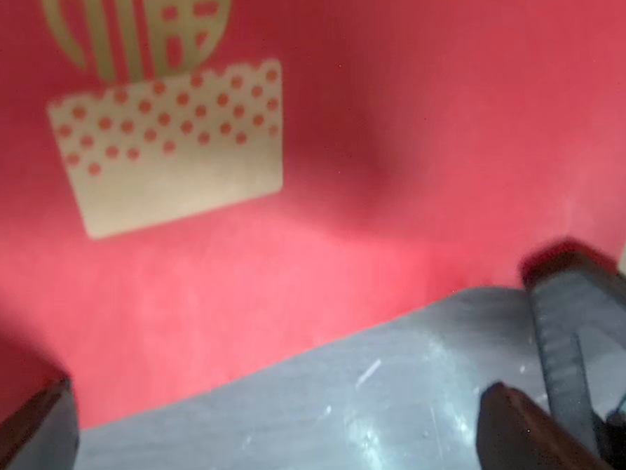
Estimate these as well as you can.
What's the depth to point (559, 219) (mm)?

132 mm

Depth estimate for point (474, 76), please. In mm, please.

91 mm

I want to know how far point (87, 30) is from the camera. In mm, please.

56 mm

Please tell me the depth of point (288, 135) as seen from the camera. In mm, please.

81 mm

Of the two, point (290, 229) and point (481, 317), which is closest to the camera?

point (290, 229)

